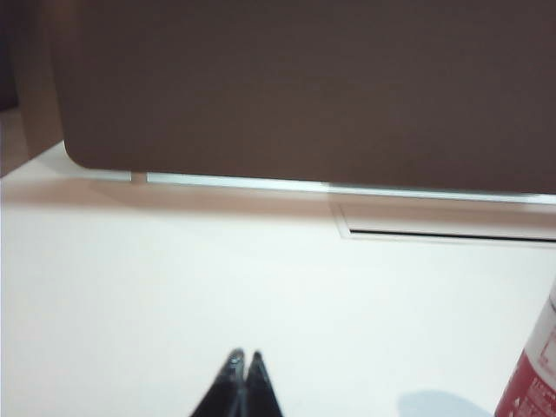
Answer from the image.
[request] Which is nearer to us in this shot, the surface at (274, 57) or the surface at (442, 379)?
(A) the surface at (442, 379) (B) the surface at (274, 57)
[reply] A
[request] Tell me which of the surface at (139, 254) and the surface at (32, 192) is more distant from the lens.
(A) the surface at (32, 192) (B) the surface at (139, 254)
[reply] A
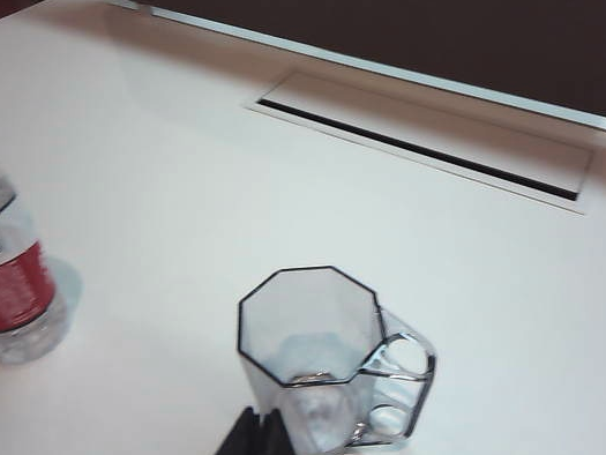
[request] Which is nearer to us in this shot, the surface at (350, 131) or the surface at (313, 38)?
(A) the surface at (350, 131) (B) the surface at (313, 38)
[reply] A
[request] Tell me which of the surface at (577, 252) and the surface at (388, 372) is more distant from the lens.
(A) the surface at (577, 252) (B) the surface at (388, 372)
[reply] A
